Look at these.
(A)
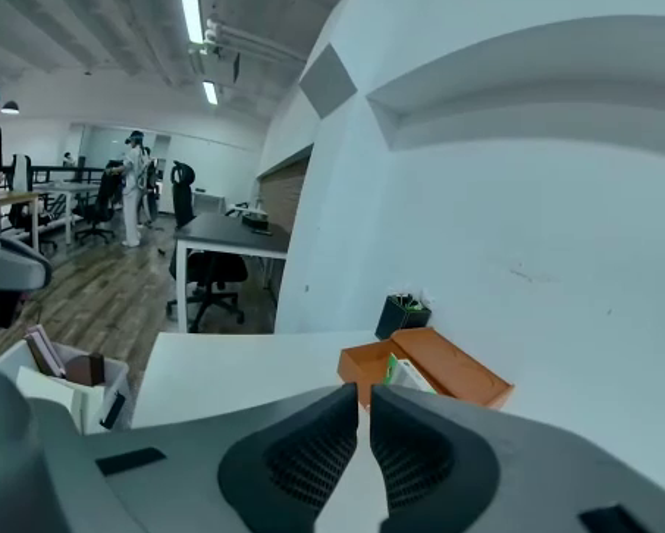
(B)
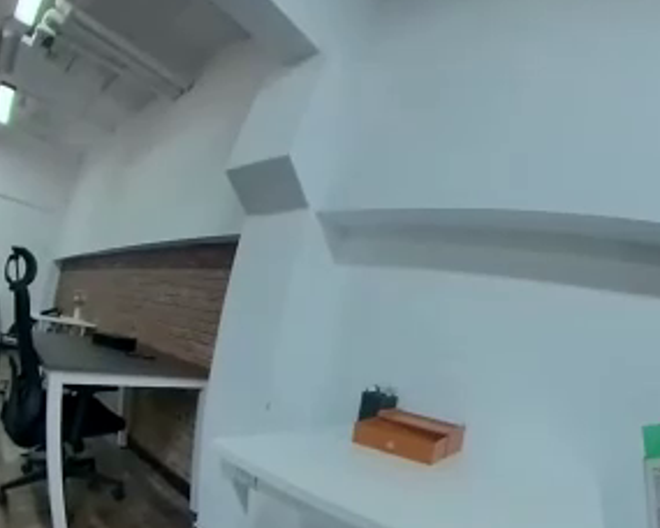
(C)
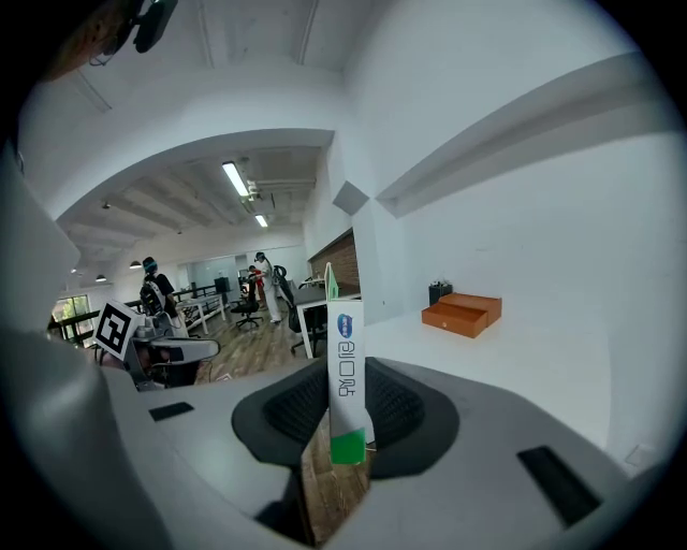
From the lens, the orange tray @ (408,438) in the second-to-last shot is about 822mm away.
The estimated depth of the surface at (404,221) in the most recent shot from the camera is 1106mm.
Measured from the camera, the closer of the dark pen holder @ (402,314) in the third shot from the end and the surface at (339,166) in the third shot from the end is the dark pen holder @ (402,314) in the third shot from the end.
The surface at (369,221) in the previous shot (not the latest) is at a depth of 1431mm.
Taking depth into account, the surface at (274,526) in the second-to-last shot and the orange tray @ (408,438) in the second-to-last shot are 866mm apart.
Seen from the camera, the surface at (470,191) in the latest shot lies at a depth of 604mm.
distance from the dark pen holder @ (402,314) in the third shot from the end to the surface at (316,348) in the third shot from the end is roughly 229mm
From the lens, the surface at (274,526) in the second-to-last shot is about 1238mm away.
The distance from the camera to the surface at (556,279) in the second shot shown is 958mm.
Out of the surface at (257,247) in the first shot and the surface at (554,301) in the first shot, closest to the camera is the surface at (554,301) in the first shot.
